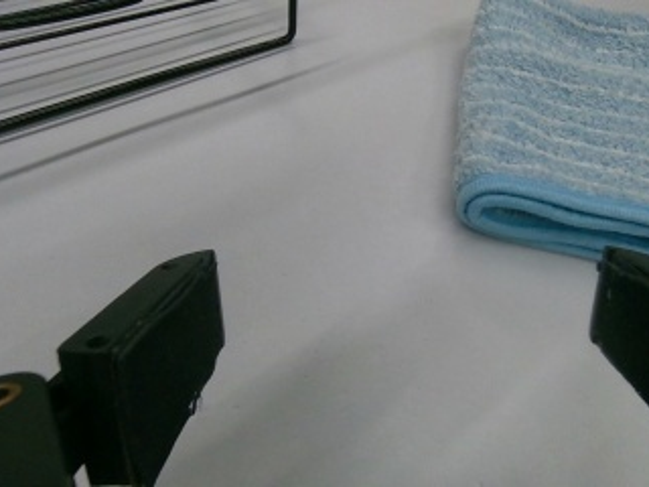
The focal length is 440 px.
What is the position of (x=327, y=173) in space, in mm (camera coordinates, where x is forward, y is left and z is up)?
(187, -2, 30)

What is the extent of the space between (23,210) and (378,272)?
0.13 m

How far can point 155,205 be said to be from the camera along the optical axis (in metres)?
0.17

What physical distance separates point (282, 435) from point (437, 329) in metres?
0.06

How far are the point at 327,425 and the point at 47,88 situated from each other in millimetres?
195

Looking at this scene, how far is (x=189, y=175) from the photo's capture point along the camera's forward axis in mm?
184

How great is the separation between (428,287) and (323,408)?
0.185ft

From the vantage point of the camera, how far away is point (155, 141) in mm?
194

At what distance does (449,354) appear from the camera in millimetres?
142

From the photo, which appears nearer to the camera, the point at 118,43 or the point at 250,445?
the point at 250,445

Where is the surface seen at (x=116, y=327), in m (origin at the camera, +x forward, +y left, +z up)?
(0.068, 0.031, -0.012)

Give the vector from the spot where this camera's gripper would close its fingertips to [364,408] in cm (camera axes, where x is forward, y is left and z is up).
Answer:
(2.0, 0.7, -4.2)

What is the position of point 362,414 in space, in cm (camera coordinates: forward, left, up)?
(13.1, -1.1, -5.1)

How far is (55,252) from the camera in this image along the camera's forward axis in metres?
0.16

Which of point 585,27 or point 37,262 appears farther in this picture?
point 585,27

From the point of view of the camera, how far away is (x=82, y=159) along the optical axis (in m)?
0.19

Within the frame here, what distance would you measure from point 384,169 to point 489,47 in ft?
0.28

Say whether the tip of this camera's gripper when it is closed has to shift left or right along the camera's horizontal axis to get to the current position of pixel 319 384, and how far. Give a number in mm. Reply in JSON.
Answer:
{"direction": "left", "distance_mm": 21}

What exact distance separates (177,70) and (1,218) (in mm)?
100

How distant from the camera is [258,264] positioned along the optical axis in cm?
16.1

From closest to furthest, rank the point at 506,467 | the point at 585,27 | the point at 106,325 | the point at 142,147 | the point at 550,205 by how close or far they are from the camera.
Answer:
the point at 106,325 → the point at 506,467 → the point at 550,205 → the point at 142,147 → the point at 585,27

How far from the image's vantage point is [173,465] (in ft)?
0.41

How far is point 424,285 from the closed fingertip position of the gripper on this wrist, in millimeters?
48

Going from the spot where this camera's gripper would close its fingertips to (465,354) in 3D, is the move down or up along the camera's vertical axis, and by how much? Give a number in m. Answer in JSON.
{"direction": "down", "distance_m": 0.029}

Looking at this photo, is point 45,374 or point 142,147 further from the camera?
point 142,147

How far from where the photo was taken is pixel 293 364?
0.14 meters

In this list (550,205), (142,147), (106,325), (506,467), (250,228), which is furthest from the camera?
(142,147)
